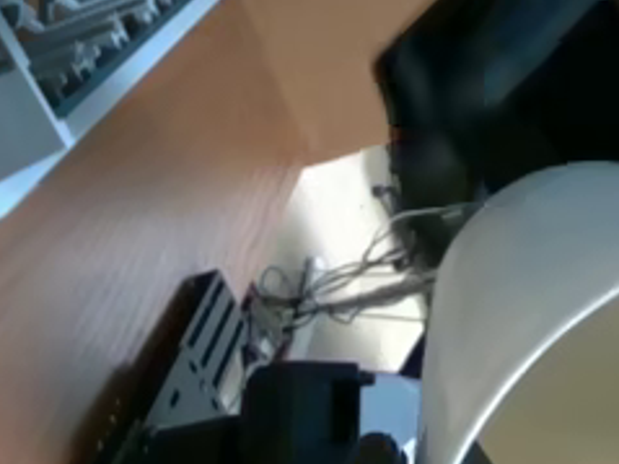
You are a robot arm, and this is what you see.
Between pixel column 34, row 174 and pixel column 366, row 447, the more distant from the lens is pixel column 34, row 174.
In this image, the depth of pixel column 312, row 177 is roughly 1013 mm.
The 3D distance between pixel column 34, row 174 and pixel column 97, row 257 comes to 101 mm.
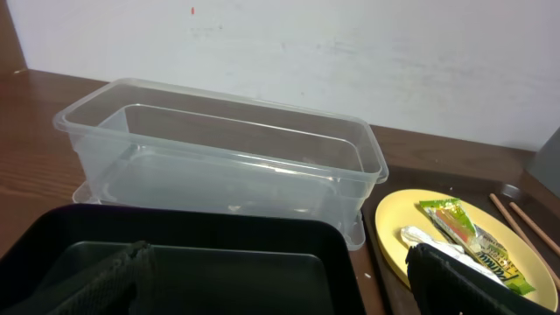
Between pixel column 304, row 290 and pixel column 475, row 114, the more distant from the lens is pixel column 475, row 114.
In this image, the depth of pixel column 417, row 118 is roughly 597 mm.
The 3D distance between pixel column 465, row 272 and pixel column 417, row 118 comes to 590 mm.
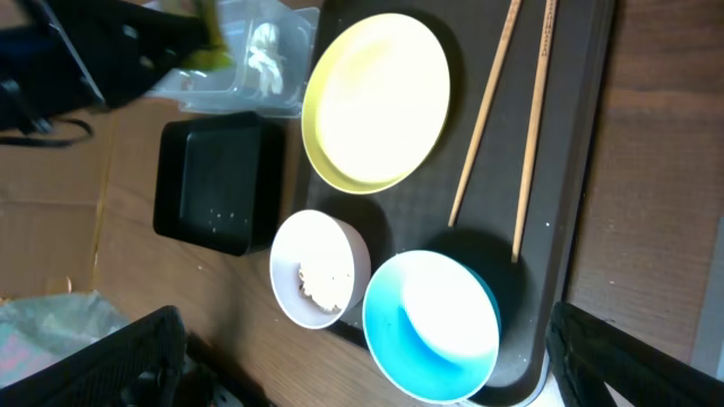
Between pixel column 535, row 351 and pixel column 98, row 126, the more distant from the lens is pixel column 98, row 126.
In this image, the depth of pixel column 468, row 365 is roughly 311 mm.
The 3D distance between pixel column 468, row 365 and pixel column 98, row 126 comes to 922 mm.
